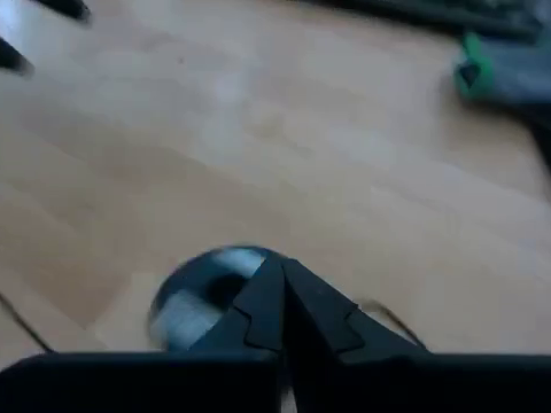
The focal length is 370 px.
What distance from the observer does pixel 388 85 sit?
1.054ft

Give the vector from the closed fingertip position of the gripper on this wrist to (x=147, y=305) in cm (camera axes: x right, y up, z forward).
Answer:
(-7.1, -3.5, 8.8)

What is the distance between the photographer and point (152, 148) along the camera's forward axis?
0.880 ft

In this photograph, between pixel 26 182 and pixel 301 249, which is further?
pixel 26 182

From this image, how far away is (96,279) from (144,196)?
6.2 centimetres

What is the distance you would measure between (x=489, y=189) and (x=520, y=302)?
3.09 inches

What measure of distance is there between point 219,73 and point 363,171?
0.515ft

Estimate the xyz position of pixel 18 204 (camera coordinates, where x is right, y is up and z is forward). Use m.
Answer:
(-0.171, 0.001, 0.234)

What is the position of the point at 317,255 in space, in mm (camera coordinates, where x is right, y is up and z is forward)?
(24, -29, 221)

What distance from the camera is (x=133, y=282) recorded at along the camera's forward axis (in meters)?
0.205

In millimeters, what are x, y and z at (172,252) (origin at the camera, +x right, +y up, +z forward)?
(-61, -28, 218)

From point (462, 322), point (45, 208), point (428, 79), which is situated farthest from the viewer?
point (428, 79)

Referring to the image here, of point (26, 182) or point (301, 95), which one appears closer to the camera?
point (26, 182)

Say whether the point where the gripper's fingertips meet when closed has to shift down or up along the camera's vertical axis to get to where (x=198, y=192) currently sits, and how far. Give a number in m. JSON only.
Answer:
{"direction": "up", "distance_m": 0.028}

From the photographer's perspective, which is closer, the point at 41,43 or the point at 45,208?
the point at 45,208

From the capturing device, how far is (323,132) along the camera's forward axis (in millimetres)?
284

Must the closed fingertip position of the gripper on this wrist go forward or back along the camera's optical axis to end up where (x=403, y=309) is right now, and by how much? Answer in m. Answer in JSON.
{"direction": "forward", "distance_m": 0.094}

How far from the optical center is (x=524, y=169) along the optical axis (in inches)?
10.58

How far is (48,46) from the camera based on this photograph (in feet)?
1.142

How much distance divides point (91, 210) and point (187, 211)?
6.4 cm

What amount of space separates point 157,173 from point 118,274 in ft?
0.256

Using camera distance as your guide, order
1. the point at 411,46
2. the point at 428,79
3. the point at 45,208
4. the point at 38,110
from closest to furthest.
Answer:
the point at 45,208, the point at 38,110, the point at 428,79, the point at 411,46

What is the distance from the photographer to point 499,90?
0.931ft

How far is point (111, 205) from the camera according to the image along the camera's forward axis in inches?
9.30

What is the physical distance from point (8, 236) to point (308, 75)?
0.260 m

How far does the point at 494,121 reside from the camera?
0.299 metres

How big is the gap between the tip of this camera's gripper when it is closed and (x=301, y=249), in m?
0.114
